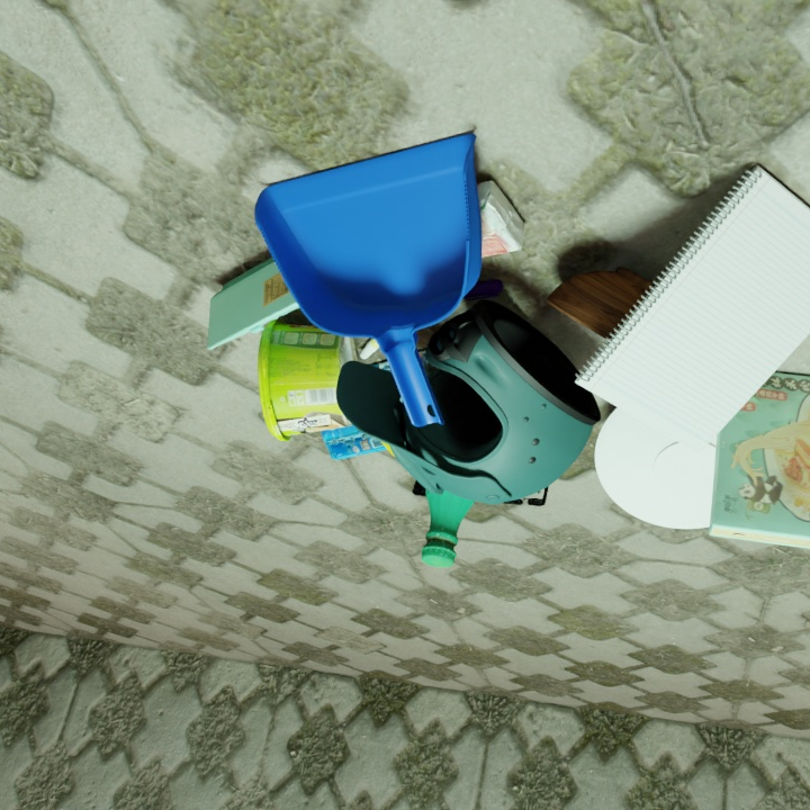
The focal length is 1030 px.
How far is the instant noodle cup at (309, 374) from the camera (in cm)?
123.2
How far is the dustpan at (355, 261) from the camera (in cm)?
98.3
